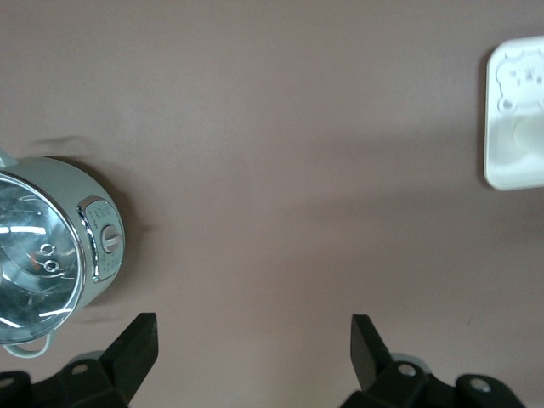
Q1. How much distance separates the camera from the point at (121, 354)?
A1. 0.118 metres

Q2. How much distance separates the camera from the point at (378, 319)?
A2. 0.593 metres

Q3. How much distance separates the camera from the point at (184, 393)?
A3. 0.624 metres

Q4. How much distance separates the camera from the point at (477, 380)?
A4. 0.101 metres

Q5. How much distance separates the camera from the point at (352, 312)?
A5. 0.589 metres

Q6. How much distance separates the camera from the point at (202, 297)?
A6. 0.582 metres

